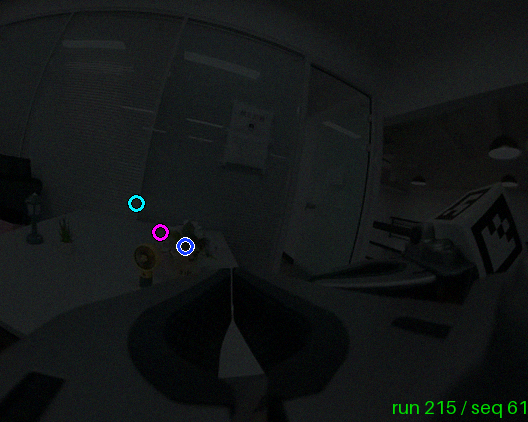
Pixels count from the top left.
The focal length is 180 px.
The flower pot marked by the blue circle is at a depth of 50.4 centimeters.
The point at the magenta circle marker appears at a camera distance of 94.1 centimeters.
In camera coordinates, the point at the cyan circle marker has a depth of 99.4 centimeters.
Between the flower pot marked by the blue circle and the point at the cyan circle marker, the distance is 78.6 centimeters.
